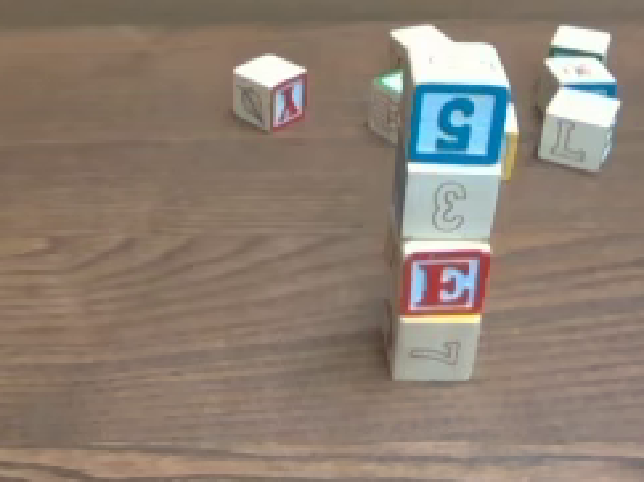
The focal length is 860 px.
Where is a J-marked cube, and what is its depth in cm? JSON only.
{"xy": [266, 80], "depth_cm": 47.1}
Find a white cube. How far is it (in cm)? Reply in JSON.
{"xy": [584, 43], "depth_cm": 49.6}
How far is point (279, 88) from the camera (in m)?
0.470
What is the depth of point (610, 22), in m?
0.599
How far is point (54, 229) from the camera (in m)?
0.410
